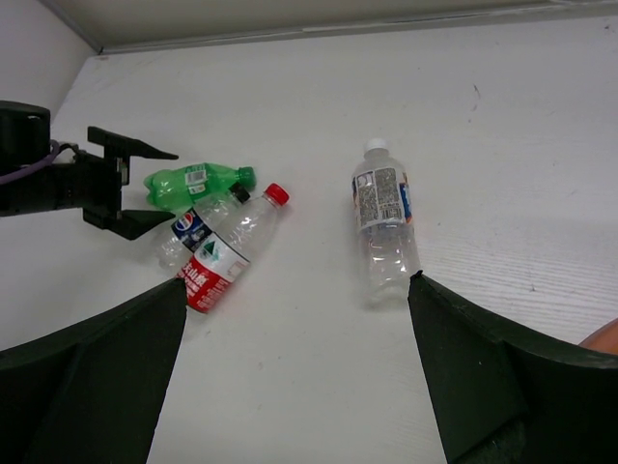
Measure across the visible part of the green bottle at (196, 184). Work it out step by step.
True size ≈ 15.7 cm
Edges: (148, 193), (254, 175)
Size in pixels = √((254 − 148)² + (193 − 175)²) = 108 px
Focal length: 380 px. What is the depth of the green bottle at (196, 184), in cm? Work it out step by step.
Distance = focal length × true size ÷ size in pixels = 380 × 15.7 ÷ 108 = 55.2 cm
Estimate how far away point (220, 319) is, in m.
0.506
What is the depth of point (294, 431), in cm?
42.4
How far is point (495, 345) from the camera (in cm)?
7.9
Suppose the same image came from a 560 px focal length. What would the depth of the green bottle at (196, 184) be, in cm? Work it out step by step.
Distance = focal length × true size ÷ size in pixels = 560 × 15.7 ÷ 108 = 81.4 cm
